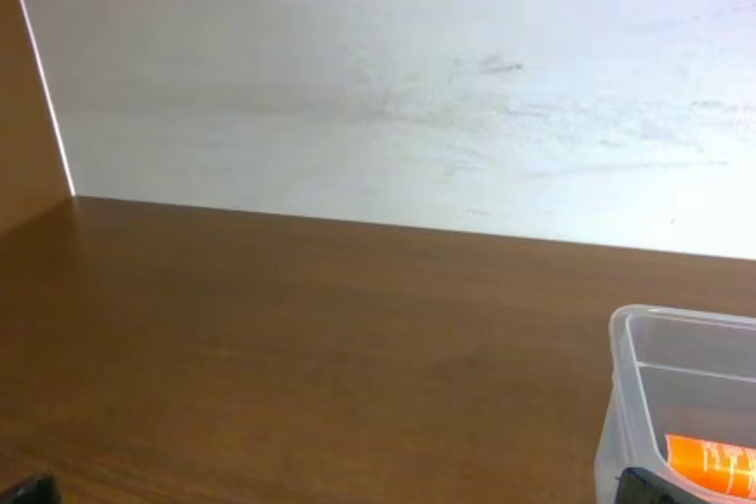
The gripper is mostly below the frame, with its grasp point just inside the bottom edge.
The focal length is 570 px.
L/R offset to the container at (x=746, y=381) from the tips? Measure in metres.
=> Maybe 0.207 meters to the right.
how far ahead along the gripper direction is the container
Measure in metres.
=> Approx. 0.170 meters.
